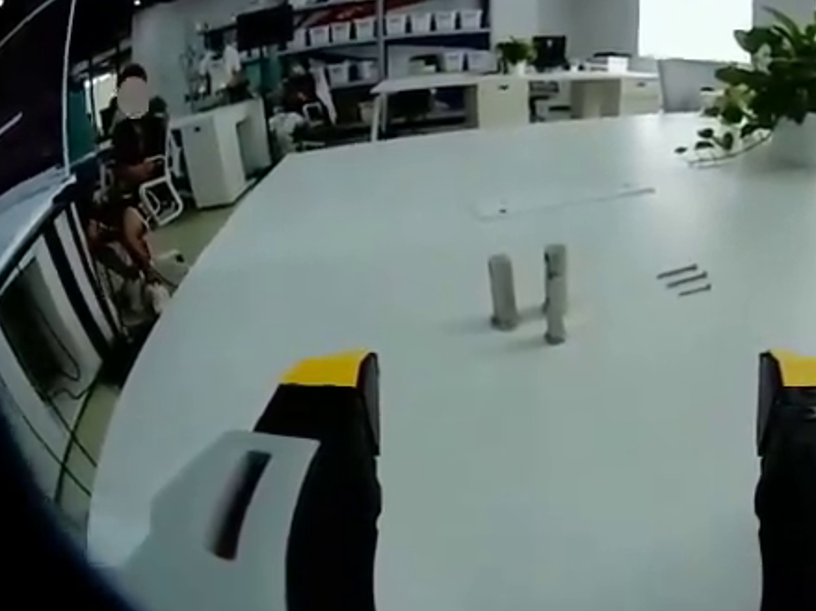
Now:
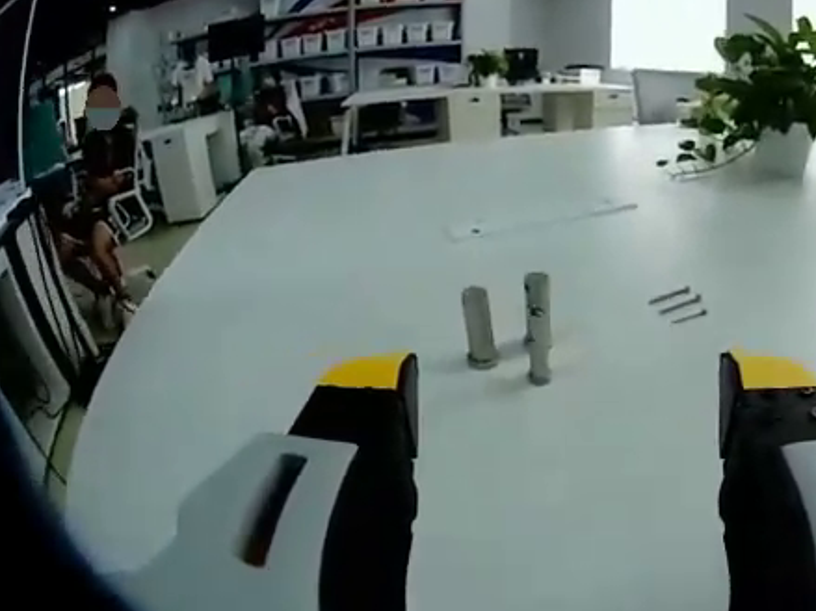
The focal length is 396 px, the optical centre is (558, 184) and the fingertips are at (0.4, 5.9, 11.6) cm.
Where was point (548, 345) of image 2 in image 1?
[564, 310]
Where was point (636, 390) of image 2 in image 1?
[642, 353]
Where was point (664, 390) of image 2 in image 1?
[667, 354]
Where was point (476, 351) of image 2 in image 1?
[500, 313]
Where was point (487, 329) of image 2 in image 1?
[510, 294]
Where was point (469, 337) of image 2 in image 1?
[493, 300]
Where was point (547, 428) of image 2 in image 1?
[559, 382]
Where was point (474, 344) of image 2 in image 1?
[498, 307]
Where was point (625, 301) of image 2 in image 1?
[636, 275]
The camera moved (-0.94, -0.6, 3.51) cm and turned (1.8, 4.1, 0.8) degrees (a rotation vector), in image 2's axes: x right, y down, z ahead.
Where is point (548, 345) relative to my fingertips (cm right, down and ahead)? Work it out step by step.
Same point in image 1: (564, 310)
Lens distortion: too large to triangulate
Estimated depth ≈ 27.9 cm
Right of the camera ≈ -0.7 cm
Down from the camera ≈ 12.1 cm
Offset = (right, down, depth) − fingertips = (-0.7, 12.1, 27.9) − (0.4, 5.9, 11.6) = (-1.1, 6.2, 16.3) cm
Between the fingers? no
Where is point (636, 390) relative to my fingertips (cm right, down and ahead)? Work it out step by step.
Same point in image 1: (642, 353)
Lens distortion: too large to triangulate
Estimated depth ≈ 25.5 cm
Right of the camera ≈ 5.7 cm
Down from the camera ≈ 15.0 cm
Offset = (right, down, depth) − fingertips = (5.7, 15.0, 25.5) − (0.4, 5.9, 11.6) = (5.3, 9.1, 13.9) cm
Between the fingers? no
